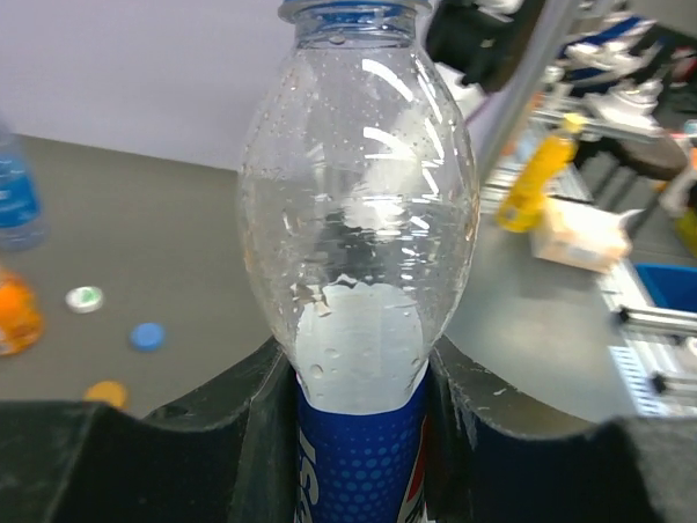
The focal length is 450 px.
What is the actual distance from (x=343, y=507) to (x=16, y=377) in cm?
51.8

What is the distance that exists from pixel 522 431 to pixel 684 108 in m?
4.328

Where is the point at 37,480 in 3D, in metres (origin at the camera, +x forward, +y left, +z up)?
(0.031, 0.022, -0.015)

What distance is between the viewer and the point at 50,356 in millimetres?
499

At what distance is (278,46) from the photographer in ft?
2.220

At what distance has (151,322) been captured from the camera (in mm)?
554

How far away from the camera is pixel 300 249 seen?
0.091 meters

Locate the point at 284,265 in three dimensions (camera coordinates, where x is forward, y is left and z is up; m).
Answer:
(0.092, 0.013, -0.001)

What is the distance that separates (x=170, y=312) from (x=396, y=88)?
0.542 m

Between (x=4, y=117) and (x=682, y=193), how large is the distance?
2954 mm

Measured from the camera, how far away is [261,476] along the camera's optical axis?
0.077m

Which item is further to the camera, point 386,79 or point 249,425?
point 386,79

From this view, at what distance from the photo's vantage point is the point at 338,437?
9.6cm

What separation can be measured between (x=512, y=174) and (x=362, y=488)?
3.174 feet

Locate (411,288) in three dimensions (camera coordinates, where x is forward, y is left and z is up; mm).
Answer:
(92, -13, -6)

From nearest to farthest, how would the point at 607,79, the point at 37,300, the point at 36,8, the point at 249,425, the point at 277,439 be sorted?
the point at 249,425, the point at 277,439, the point at 37,300, the point at 36,8, the point at 607,79

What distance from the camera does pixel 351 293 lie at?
0.297ft

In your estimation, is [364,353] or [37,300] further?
[37,300]

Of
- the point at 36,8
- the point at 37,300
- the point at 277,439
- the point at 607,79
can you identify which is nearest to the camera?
the point at 277,439

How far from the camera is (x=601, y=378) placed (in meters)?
0.644

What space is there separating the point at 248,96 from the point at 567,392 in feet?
2.146

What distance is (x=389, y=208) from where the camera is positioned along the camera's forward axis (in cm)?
8.8

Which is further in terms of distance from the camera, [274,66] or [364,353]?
[274,66]
